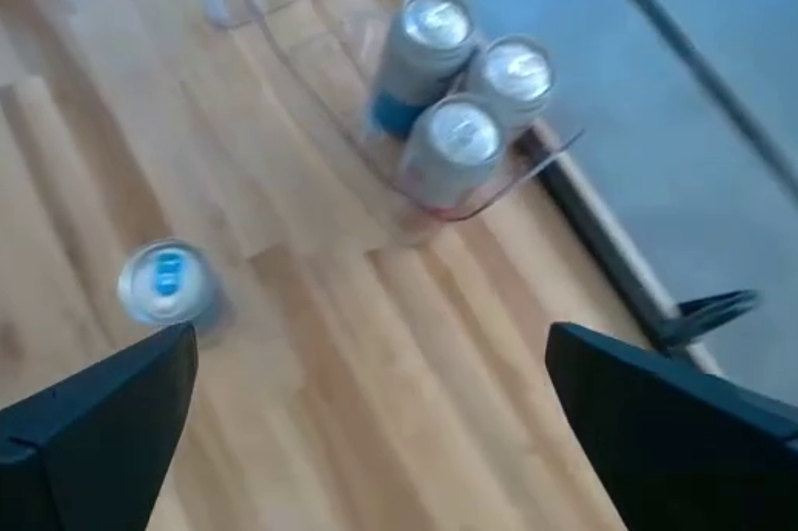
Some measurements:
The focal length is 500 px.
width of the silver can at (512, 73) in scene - 2.3 inches
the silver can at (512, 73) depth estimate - 14.0 inches
